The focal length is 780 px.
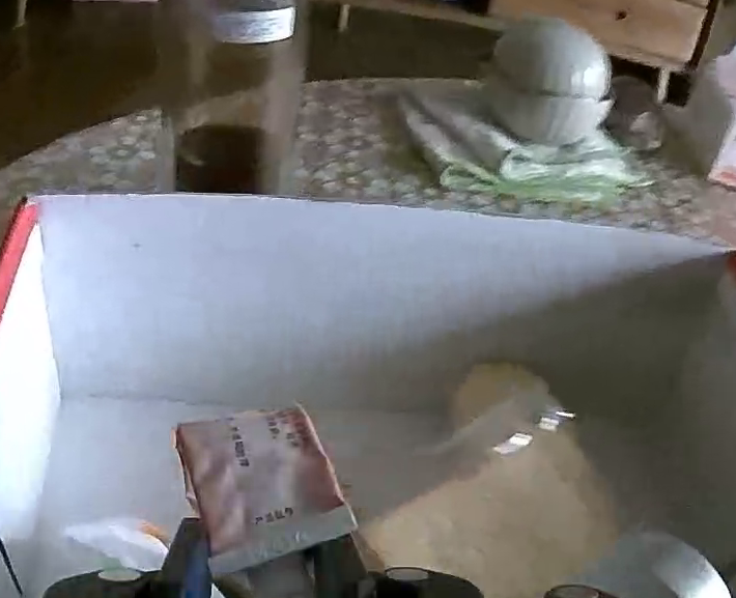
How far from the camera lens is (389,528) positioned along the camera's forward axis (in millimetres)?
238

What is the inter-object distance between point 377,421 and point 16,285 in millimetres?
167

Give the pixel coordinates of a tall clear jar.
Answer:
(236, 56)

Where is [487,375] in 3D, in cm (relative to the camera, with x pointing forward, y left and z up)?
(32.0, -5.0, -3.1)

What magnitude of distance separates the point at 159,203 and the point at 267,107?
9.1cm

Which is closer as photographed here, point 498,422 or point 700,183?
point 498,422

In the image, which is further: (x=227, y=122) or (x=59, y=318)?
(x=227, y=122)

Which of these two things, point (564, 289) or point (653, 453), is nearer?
point (564, 289)

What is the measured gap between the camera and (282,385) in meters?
0.33

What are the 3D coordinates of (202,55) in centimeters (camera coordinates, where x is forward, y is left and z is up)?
(30.5, 6.6, 10.1)

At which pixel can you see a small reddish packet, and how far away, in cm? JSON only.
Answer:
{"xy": [263, 481], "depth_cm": 14.8}

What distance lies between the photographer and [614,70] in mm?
1753

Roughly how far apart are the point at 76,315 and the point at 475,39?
173.0 cm

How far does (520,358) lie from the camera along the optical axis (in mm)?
325

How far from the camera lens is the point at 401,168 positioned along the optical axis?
0.51 metres

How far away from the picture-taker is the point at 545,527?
9.50 inches

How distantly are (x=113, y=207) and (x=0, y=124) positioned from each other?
1.37m

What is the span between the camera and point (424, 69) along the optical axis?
5.651 ft

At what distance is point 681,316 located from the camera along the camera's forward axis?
1.037 ft

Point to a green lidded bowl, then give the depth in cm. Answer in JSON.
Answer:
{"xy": [550, 77], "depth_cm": 49.7}
